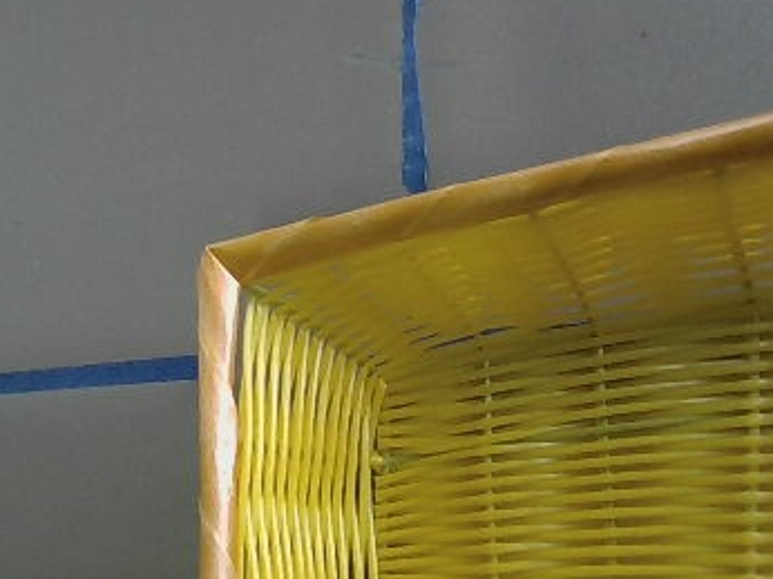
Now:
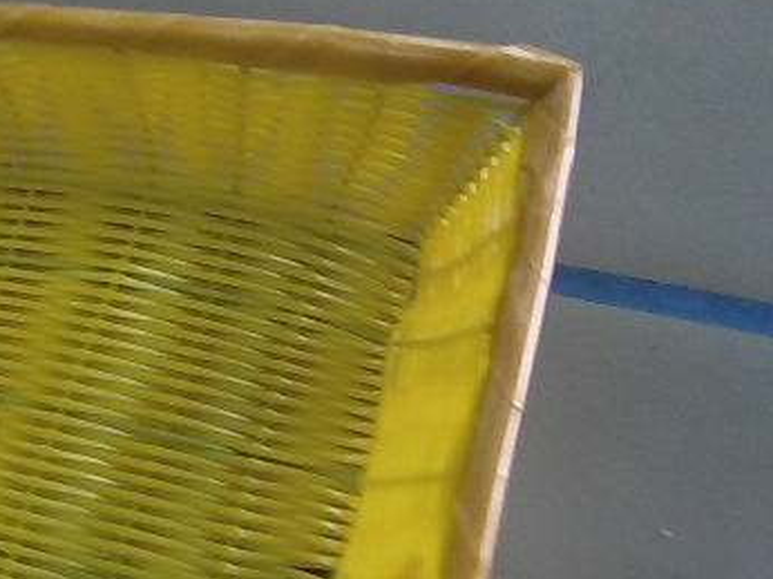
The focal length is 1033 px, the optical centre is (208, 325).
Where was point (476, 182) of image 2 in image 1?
out of view
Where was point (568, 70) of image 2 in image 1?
out of view
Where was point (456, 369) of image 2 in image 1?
out of view
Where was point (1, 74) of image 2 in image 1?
[561, 236]
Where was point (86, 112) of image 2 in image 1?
[665, 246]
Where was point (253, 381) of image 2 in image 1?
out of view
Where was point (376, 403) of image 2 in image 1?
out of view
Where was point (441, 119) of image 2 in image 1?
out of view
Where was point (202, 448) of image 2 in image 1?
out of view
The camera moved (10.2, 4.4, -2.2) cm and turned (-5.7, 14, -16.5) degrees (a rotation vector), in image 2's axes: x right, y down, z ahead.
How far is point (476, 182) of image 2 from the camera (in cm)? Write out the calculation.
In image 1: out of view, so can't triangulate
Estimated depth ≈ 29.6 cm
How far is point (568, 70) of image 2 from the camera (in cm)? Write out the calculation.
In image 1: out of view, so can't triangulate
Estimated depth ≈ 27.1 cm
